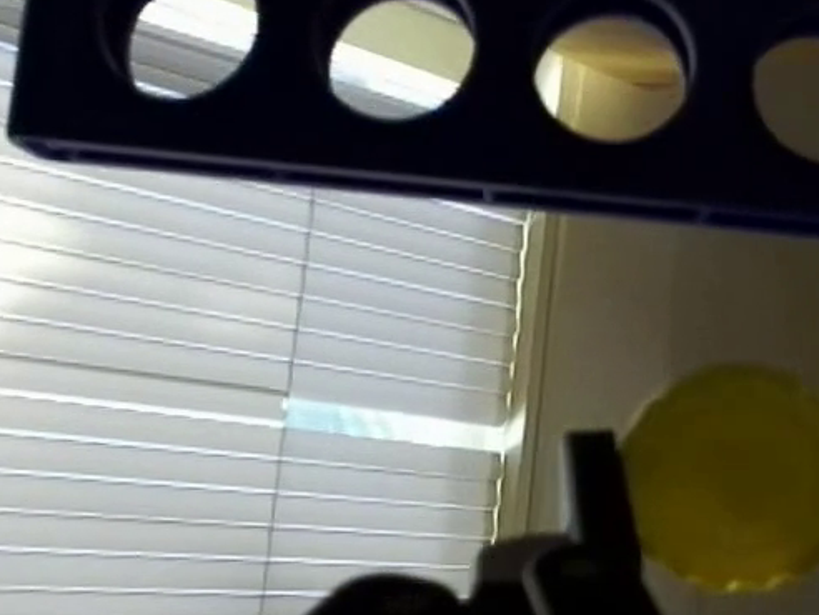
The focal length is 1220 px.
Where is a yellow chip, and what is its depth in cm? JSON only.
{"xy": [743, 464], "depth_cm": 15.6}
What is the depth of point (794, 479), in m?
0.15
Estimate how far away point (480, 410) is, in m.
0.85
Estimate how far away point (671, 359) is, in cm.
93.5
